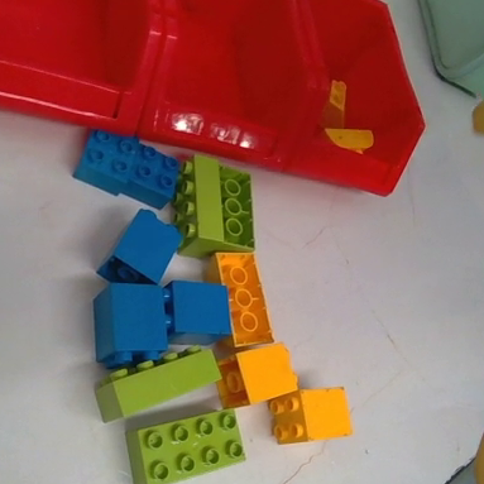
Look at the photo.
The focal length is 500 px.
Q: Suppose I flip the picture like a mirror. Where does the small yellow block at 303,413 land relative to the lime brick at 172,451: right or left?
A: left
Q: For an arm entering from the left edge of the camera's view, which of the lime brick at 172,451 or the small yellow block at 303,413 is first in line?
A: the lime brick
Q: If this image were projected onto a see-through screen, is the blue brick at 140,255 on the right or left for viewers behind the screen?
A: right
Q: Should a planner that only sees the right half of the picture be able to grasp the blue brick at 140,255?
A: no
